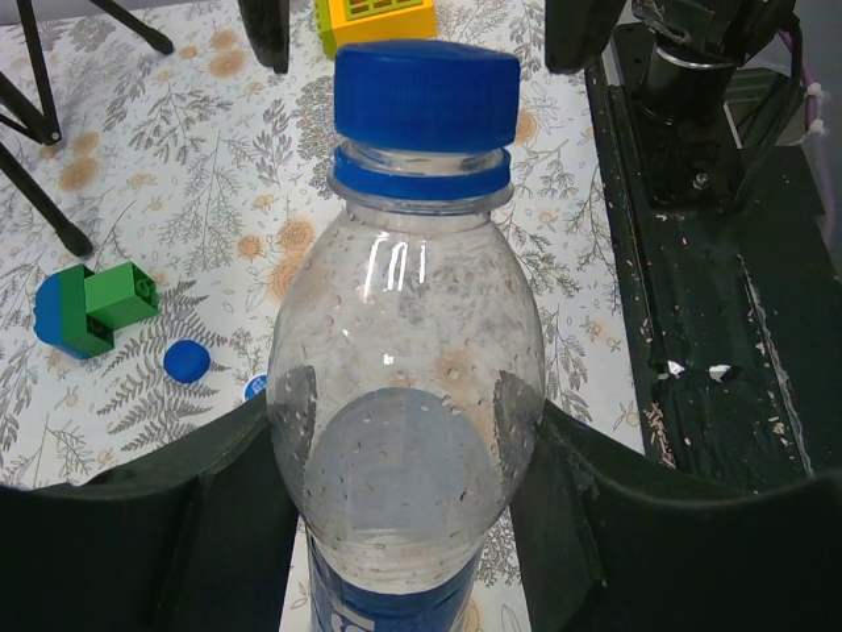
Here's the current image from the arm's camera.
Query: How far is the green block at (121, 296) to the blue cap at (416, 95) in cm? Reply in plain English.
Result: ~36.9 cm
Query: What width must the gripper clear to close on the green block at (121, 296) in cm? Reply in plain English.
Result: About 5.3 cm across.
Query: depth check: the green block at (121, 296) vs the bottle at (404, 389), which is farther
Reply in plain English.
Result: It's the green block.
